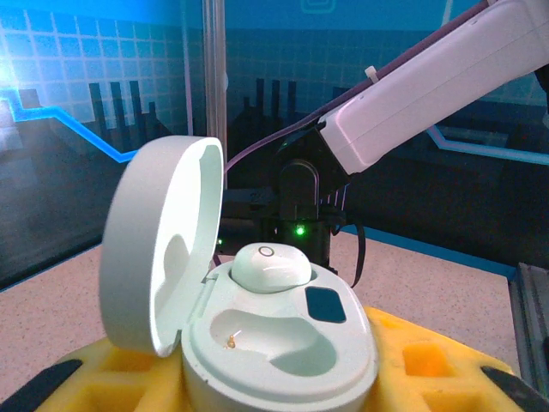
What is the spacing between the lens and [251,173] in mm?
903

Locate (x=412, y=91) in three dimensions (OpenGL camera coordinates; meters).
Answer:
(0.108, 0.089, -0.259)

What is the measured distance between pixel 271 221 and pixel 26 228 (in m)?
0.471

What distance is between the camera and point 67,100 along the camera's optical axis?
565 millimetres

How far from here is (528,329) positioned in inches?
19.05

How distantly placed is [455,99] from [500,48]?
4.2 centimetres

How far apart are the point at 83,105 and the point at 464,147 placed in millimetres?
705

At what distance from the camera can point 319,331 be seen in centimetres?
6.5

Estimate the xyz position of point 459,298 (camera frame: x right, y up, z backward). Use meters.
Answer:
(0.304, -0.152, -0.543)

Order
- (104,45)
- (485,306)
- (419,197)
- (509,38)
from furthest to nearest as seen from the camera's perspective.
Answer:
(419,197) > (104,45) > (485,306) > (509,38)

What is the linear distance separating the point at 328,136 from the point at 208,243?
20.4cm

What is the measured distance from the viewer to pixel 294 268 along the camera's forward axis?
84mm

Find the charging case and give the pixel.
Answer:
(283, 365)

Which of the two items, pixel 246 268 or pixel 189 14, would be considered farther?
pixel 189 14

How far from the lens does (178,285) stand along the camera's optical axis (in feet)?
0.277

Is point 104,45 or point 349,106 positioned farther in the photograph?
point 104,45

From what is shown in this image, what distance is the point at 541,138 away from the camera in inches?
22.19

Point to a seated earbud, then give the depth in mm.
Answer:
(270, 266), 83 mm

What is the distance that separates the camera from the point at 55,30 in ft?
1.724
